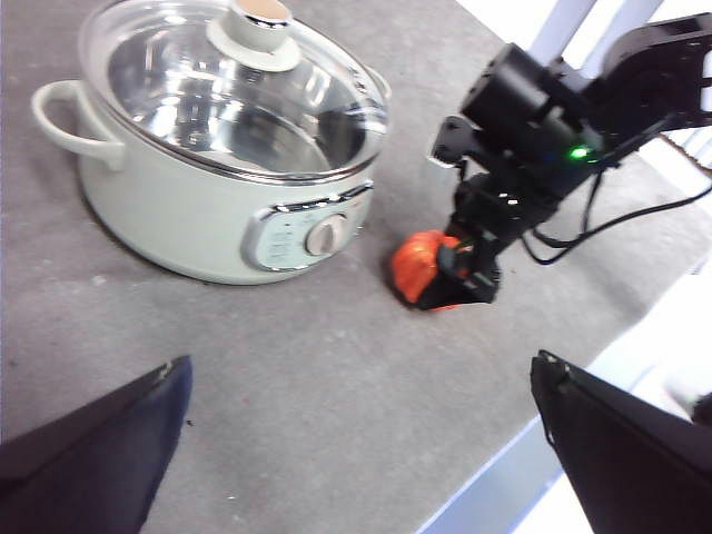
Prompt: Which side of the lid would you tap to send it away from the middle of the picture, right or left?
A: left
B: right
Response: B

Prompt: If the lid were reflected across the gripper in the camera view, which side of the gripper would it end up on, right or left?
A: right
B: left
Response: A

